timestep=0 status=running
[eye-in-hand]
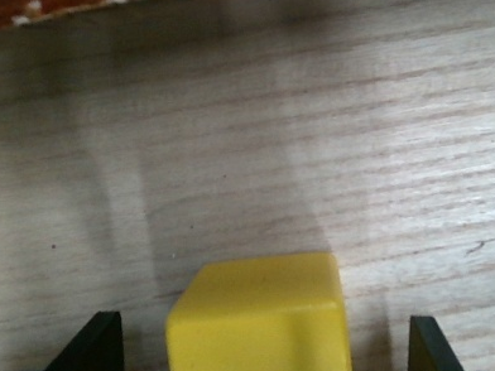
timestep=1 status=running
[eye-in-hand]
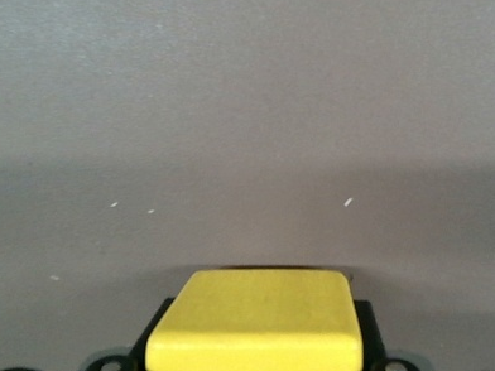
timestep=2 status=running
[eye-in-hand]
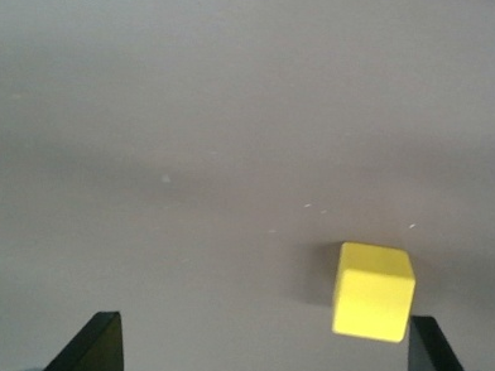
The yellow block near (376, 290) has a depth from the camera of 330 millimeters.
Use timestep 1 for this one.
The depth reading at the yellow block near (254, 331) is 115 millimeters.
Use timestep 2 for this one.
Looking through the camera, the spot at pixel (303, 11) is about 331 millimeters away.
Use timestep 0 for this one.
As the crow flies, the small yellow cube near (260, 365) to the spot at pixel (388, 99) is 97 millimeters.
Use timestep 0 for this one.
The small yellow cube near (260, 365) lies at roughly 134 millimeters from the camera.
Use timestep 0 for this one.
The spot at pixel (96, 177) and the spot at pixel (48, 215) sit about 23 millimeters from each other.
